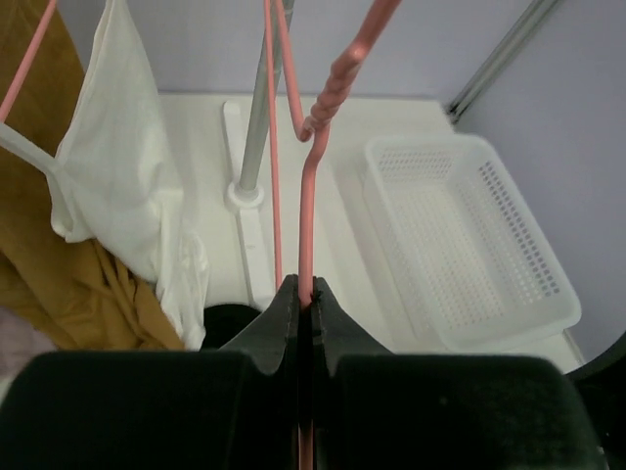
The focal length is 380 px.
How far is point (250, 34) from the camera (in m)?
0.598
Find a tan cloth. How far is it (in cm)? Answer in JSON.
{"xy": [74, 293], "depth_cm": 40.3}
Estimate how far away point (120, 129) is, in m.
0.366
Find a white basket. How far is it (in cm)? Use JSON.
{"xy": [479, 274], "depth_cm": 66.2}
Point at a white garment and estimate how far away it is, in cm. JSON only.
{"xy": [113, 181], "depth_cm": 36.0}
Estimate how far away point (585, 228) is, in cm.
68.2
